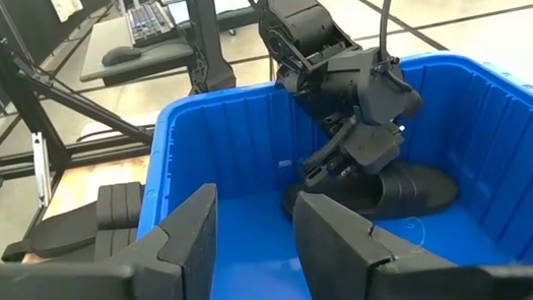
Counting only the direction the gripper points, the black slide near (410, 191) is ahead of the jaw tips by 315mm.
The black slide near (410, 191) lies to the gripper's right.
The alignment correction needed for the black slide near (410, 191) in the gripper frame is 256mm to the right and 179mm down.
